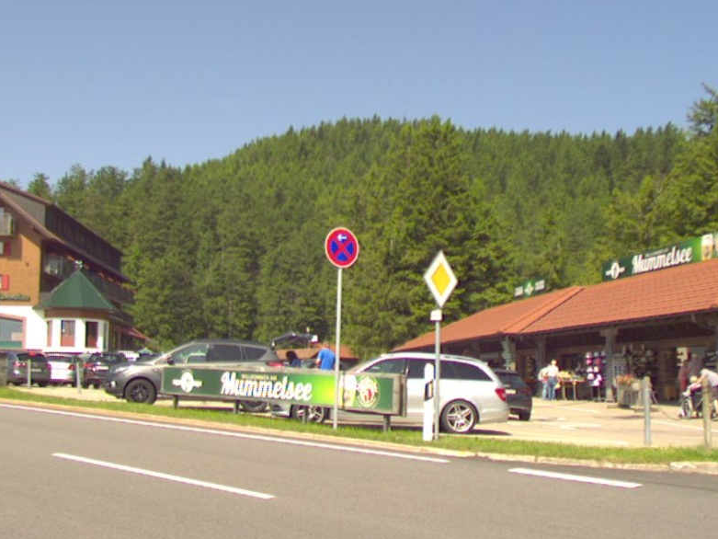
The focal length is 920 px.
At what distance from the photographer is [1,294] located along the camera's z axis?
7662cm

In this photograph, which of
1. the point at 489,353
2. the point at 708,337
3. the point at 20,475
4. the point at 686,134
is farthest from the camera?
the point at 686,134

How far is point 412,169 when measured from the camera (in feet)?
245

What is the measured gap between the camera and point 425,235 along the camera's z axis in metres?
74.6

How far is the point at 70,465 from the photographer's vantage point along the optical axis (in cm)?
1021

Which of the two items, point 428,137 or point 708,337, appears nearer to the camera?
point 708,337

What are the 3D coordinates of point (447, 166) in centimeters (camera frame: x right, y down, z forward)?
(664, -767, 7185)

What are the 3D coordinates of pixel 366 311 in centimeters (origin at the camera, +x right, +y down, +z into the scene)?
(48, 308, 6891)

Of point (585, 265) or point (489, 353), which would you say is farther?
point (585, 265)

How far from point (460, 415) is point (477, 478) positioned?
6.98m

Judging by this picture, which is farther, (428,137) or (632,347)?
(428,137)

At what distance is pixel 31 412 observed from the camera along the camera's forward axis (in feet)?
59.0

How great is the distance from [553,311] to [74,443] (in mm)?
36061

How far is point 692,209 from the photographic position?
2665 inches

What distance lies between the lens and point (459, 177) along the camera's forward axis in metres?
73.2

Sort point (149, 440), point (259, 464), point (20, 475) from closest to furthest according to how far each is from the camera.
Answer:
point (20, 475) < point (259, 464) < point (149, 440)

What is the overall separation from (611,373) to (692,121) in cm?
4091

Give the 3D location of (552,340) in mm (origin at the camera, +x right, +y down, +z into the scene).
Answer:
(8902, 3271, 43322)

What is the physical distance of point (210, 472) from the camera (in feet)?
32.4

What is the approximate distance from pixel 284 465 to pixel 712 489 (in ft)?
14.9

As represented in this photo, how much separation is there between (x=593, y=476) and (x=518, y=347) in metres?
36.1

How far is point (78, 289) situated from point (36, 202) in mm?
8448

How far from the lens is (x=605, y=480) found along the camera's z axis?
10015 millimetres
